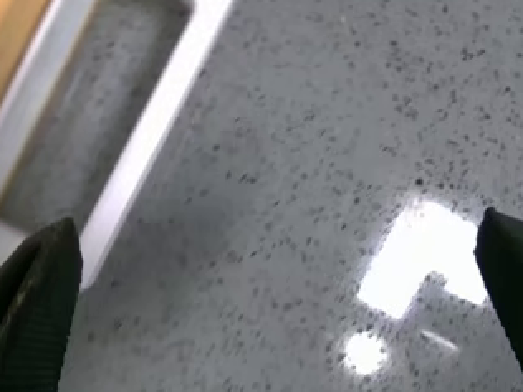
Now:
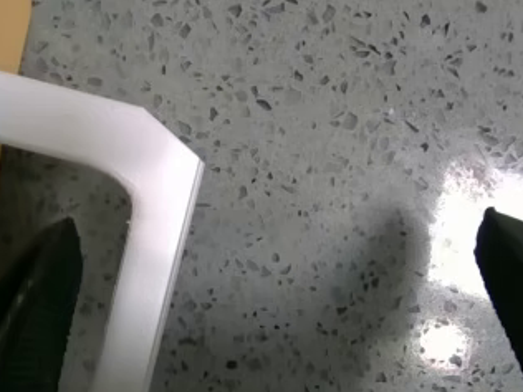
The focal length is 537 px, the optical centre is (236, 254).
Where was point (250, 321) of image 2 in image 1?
[233, 123]
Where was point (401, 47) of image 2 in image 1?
out of view
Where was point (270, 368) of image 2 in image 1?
[239, 154]
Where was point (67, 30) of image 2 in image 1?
out of view
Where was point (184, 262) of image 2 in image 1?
[202, 78]
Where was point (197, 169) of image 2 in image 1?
out of view
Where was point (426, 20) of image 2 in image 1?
out of view
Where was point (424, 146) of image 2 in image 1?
[357, 43]
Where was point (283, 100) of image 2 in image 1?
out of view
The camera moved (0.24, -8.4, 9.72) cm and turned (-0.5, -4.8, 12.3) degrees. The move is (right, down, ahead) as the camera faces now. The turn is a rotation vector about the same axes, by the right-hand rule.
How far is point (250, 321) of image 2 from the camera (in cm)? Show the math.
Match in image 1: (233, 123)
Lens distortion: small
With the camera's turn undone = (233, 123) rotated by (0.5, 4.8, -12.3) degrees = (249, 117)
Disparity in y = 117 − 321 = -204 px
Pixels from centre = 117 − 254 = -137 px
Depth = (focal length × move down − pixels from centre × move ahead) ÷ disparity = (537 × (-8.4) − (-137) × 9.72) ÷ (-204) = (-4510.8 − (-1331.64)) ÷ (-204) = -3179.16 ÷ (-204) = 15.6 cm
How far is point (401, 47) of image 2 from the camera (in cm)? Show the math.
Match in image 1: out of view, so can't triangulate
Depth ≈ 14.8 cm
